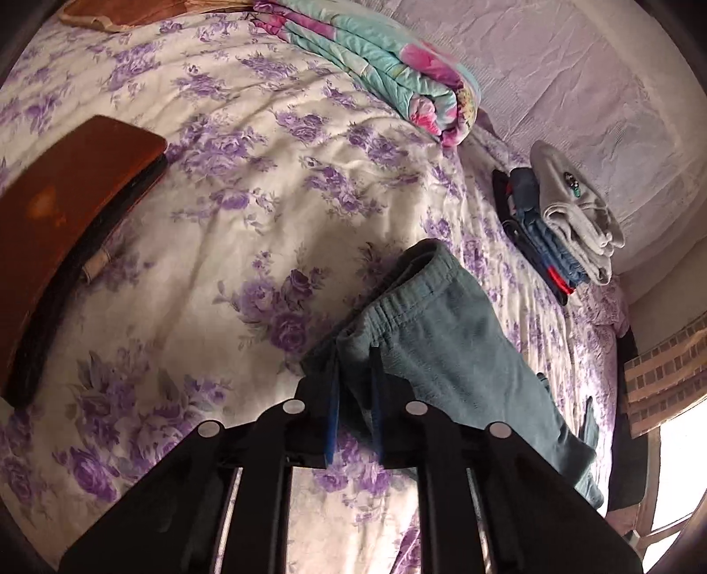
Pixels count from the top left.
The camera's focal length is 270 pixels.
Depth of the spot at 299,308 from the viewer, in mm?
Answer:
125 mm.
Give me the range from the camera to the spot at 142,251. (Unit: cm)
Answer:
9.1 cm.
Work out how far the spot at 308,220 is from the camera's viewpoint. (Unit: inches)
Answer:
6.0 in.
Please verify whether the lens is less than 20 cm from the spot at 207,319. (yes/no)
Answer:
Yes.
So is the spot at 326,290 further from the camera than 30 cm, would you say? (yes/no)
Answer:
No.
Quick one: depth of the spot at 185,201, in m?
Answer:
0.115 m.
